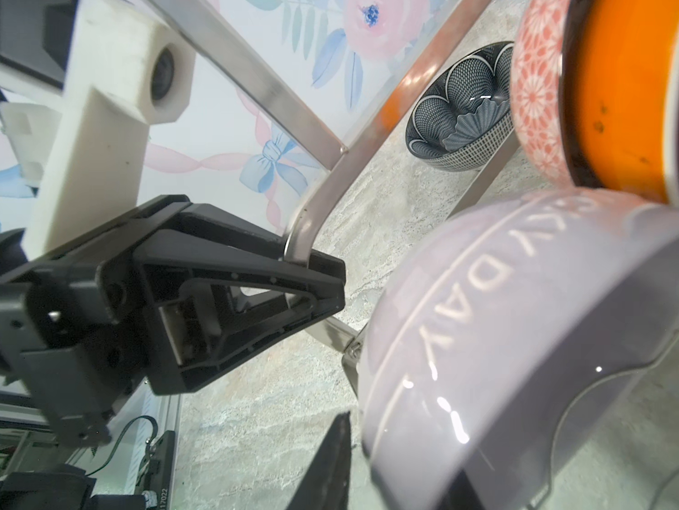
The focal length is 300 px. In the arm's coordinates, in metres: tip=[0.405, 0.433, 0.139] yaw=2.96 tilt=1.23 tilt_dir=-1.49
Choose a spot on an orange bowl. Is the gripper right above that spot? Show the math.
Orange bowl: at (622, 100)
Spot straight below the gripper: (509, 465)
Error right in the picture ≈ 0.093 m
Error up in the picture ≈ 0.067 m
Picture right, in the arm's axes = (cos(yaw), sin(yaw)) = (cos(2.96), sin(2.96)) = (-0.984, 0.181)
Picture up, in the arm's axes = (-sin(yaw), cos(yaw)) = (-0.181, -0.984)
Move = error right × picture right + error up × picture up = 0.093 × (-0.984, 0.181) + 0.067 × (-0.181, -0.984) = (-0.104, -0.049) m
Target = tip + move = (0.405, 0.433) + (-0.104, -0.049) = (0.301, 0.384) m
Length of the move = √((-0.104)² + (-0.049)²) = 0.115 m
Lined up (within 0.02 m)? 0.115 ≥ 0.02, so no
